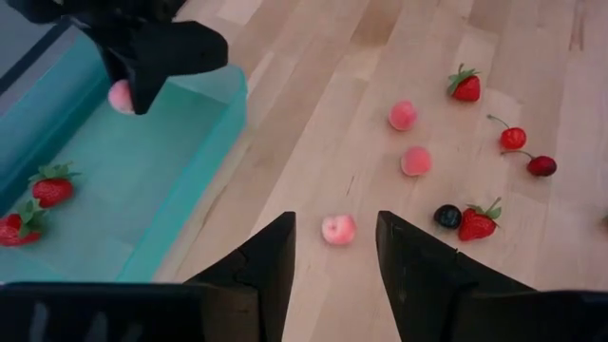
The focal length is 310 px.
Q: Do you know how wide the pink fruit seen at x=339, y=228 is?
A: The width across the pink fruit seen at x=339, y=228 works out to 3.3 centimeters.
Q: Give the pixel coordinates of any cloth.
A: I'd need a view that shows the cloth, and this one doesn't.
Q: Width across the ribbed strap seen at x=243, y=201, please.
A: The camera can't see the ribbed strap from here.
